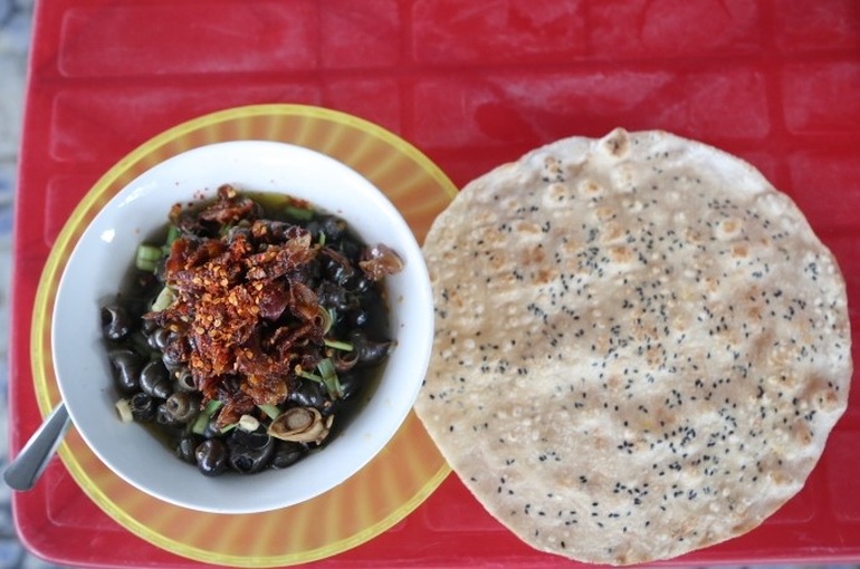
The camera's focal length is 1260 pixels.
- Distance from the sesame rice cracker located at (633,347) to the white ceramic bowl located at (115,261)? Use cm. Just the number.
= 24.5
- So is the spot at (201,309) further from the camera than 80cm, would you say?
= No
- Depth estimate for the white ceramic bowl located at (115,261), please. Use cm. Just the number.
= 55.7
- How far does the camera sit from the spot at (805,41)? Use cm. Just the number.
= 67.6
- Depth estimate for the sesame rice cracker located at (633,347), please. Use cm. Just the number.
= 60.5
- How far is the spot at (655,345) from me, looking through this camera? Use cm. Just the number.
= 60.6
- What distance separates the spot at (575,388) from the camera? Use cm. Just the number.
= 60.6
